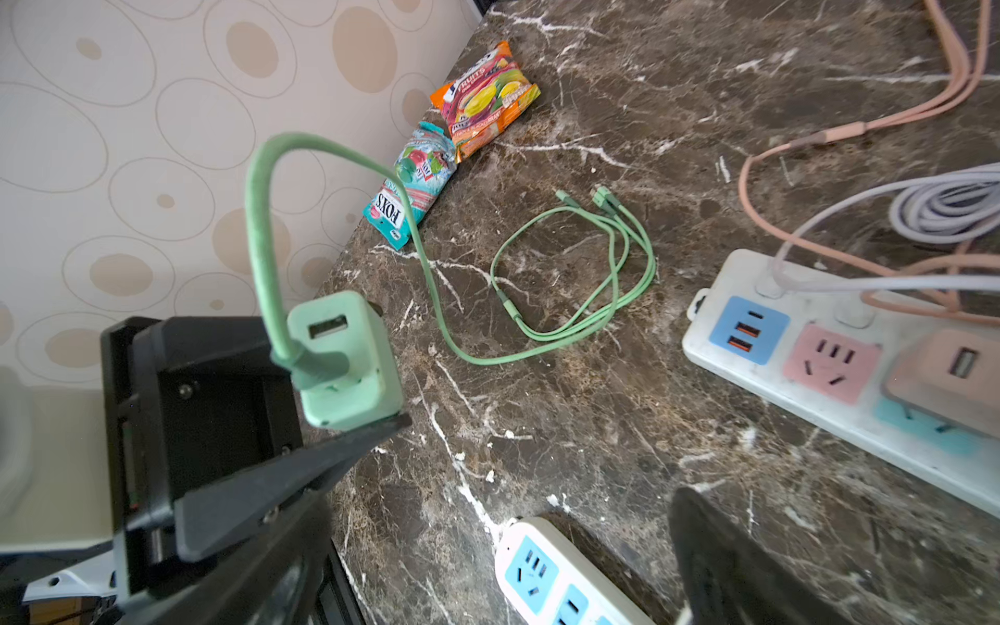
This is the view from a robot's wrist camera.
**Question:** Nudging the power strip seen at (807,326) sideways with fingers on its left side in the camera's view: toward the gripper or away from the gripper?
**Answer:** away from the gripper

**Question:** A horizontal scan of the image sees the power strip before the pale green plug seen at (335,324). At which edge, right or left, does the scan finish?
**Answer:** left

**Question:** Would the pale green plug lead if the power strip and the pale green plug got reeled in toward the camera together?
**Answer:** yes

**Question:** If you swept your gaze across the photo from one side edge to the other, which edge, left or right, should you start from to reach the pale green plug as early as possible?
**Answer:** left

